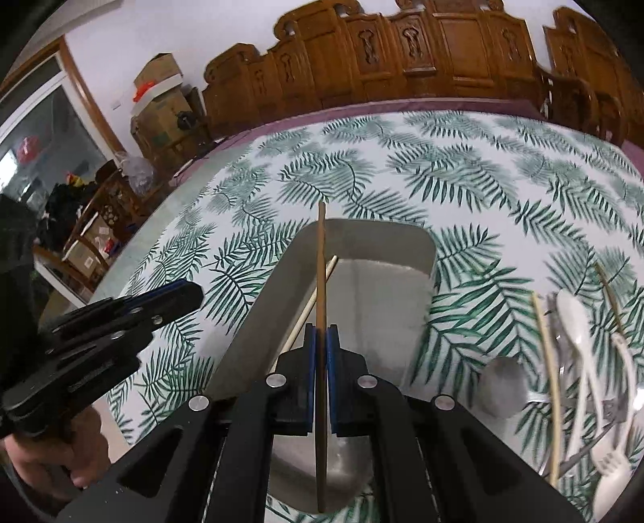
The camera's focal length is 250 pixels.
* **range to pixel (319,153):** 18.0 in
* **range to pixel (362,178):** 13.6 in
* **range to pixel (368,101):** 39.6 in
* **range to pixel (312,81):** 41.5 in
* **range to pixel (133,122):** 48.8 in
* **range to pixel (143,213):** 45.1 in
